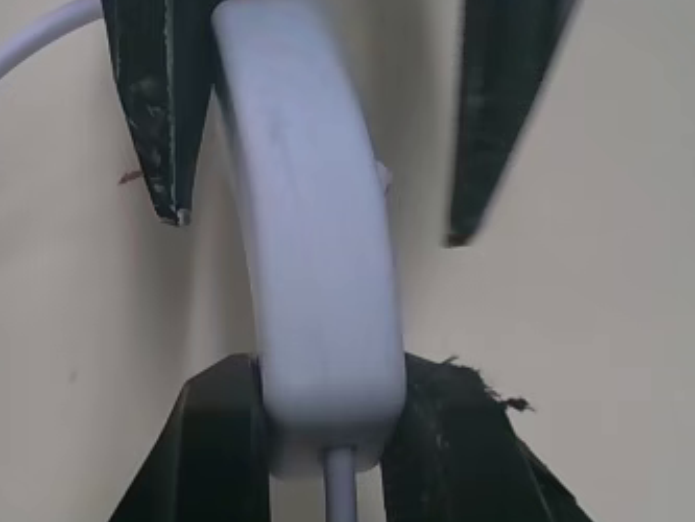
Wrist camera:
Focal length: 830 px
how far is the surface at column 88, row 232 from the surface at column 213, row 326 in real life 34 mm
How much distance separates the camera from the surface at column 284, row 322? 77 mm
Can you measure the surface at column 314, row 97 to the surface at column 284, row 322? 26 mm
